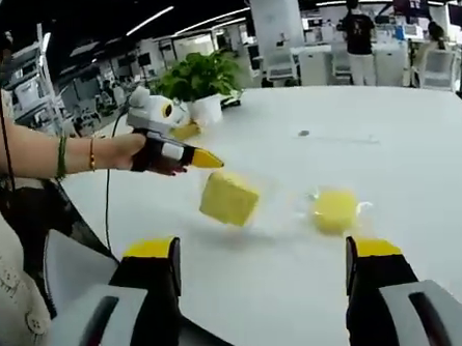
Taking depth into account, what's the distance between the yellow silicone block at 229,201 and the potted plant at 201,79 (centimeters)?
About 61.8 centimeters
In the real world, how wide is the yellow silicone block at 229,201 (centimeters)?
About 8.6 centimeters
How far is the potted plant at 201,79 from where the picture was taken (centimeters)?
About 82.0 centimeters
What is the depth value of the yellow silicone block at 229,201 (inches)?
About 13.6 inches
